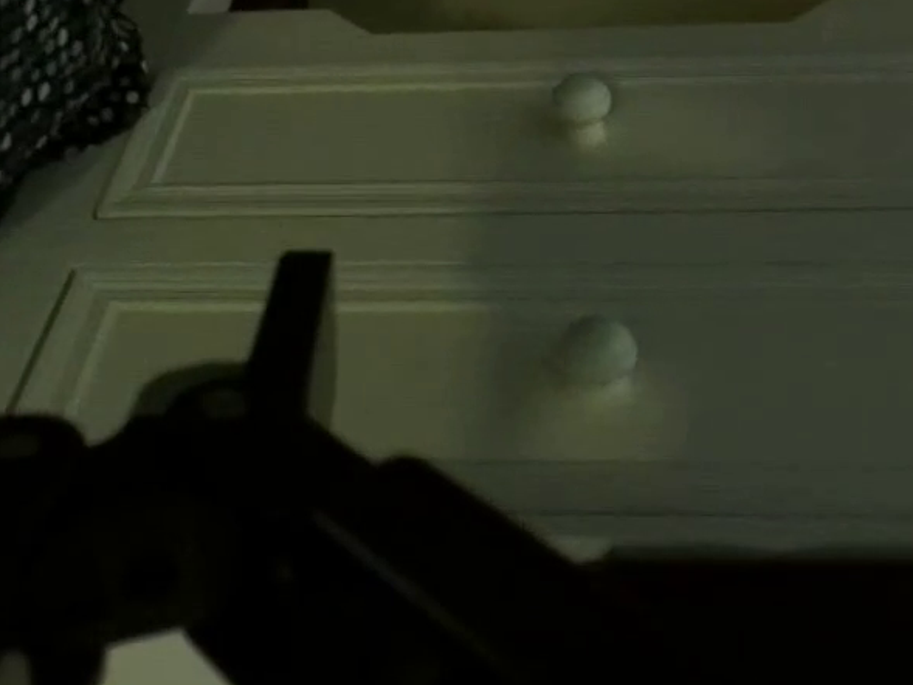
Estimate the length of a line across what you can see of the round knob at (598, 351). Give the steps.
True span: about 2.0 cm
Edges: (557, 351), (637, 351)
Span in pixels = 637 - 557 = 80 px
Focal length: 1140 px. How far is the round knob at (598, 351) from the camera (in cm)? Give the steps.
Depth = focal length * true span / span in pixels = 1140 * 2.0 / 80 = 28.5 cm
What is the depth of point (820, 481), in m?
0.26
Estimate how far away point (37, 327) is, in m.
0.32
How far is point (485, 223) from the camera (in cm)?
33.3
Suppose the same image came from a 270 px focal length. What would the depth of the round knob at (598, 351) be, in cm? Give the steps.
Depth = focal length * true span / span in pixels = 270 * 2.0 / 80 = 6.8 cm
